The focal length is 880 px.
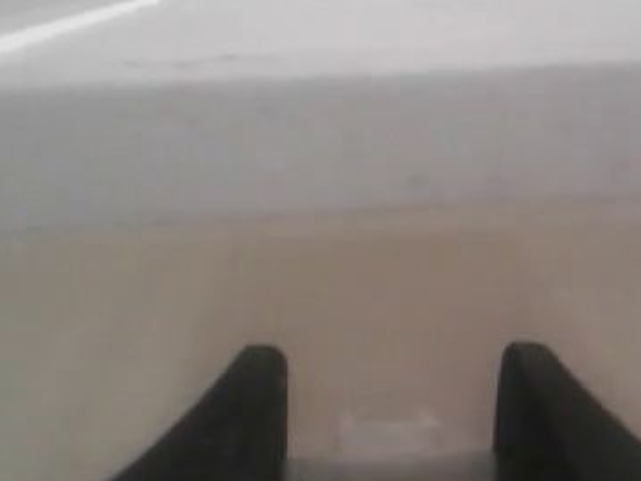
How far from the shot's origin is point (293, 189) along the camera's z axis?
0.109 meters

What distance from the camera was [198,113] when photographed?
0.105m

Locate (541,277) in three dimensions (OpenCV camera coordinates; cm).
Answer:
(3.2, 0.5, 12.7)

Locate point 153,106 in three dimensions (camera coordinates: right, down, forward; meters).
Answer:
(-0.019, -0.016, 0.105)

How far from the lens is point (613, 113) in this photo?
106 mm

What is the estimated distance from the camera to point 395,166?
0.354ft

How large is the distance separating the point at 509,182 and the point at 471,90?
13mm

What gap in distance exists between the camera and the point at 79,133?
4.16 inches

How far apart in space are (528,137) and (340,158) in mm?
23

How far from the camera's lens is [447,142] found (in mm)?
107

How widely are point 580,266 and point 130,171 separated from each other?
0.210 feet

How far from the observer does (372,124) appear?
10.6cm

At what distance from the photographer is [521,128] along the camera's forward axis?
0.106 meters

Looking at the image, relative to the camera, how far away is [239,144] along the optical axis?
0.106 metres

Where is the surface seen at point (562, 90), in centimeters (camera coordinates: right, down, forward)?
(3.0, -1.8, 10.5)
